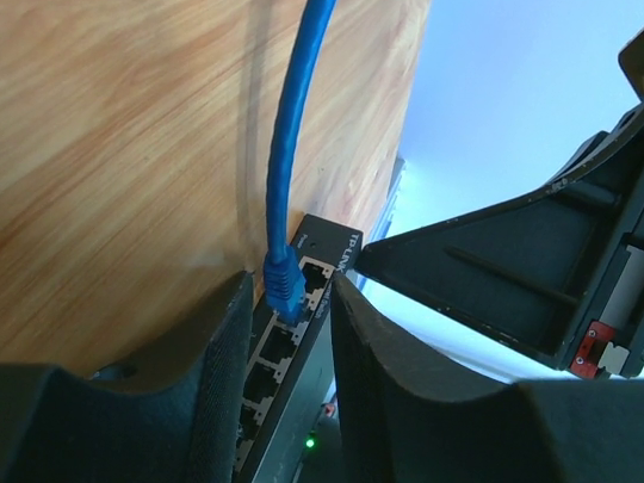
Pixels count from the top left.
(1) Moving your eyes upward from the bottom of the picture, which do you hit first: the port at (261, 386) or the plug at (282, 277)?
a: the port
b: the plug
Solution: a
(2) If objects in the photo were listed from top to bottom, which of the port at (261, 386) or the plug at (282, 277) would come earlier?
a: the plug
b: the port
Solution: a
